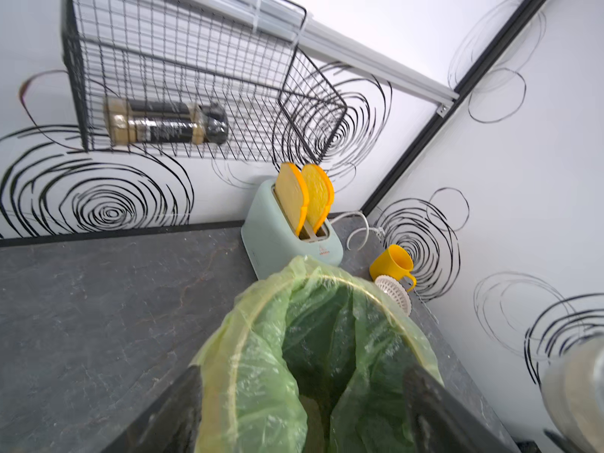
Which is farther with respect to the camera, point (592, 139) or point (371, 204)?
point (371, 204)

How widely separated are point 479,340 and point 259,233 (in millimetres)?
667

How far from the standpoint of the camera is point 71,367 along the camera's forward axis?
1.163ft

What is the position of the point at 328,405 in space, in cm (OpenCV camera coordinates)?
(4.2, 26.5, 39.8)

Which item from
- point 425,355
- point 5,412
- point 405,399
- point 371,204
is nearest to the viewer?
point 405,399

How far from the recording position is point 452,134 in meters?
0.716

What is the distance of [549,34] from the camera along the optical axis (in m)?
0.549

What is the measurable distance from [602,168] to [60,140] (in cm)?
96.3

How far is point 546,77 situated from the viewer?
55.5cm

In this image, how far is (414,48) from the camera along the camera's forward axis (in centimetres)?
52.7

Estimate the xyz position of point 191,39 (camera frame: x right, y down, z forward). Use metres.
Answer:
(-0.146, -0.231, 0.337)

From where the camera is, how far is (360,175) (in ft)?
2.617

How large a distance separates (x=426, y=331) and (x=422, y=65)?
628 millimetres

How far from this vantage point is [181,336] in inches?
17.17

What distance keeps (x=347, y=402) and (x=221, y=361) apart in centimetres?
21.6

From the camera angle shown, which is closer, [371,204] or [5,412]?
[5,412]

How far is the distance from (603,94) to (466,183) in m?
0.275

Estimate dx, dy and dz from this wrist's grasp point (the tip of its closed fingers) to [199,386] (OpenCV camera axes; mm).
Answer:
(-37, 2, -4)

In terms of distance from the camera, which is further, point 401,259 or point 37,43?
point 401,259

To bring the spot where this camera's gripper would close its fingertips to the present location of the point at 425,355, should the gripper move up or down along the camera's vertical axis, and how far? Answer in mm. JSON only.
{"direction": "down", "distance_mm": 85}

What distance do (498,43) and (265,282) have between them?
76.2cm

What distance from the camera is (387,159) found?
797 millimetres

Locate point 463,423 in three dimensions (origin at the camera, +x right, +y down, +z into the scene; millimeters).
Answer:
(41, 47, 63)

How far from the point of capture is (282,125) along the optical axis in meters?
0.536

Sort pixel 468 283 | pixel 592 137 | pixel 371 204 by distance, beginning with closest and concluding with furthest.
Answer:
1. pixel 592 137
2. pixel 468 283
3. pixel 371 204

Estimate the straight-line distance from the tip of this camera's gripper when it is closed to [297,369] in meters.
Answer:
0.369

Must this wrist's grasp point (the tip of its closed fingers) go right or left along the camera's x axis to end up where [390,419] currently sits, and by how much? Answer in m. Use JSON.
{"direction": "right", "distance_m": 0.104}
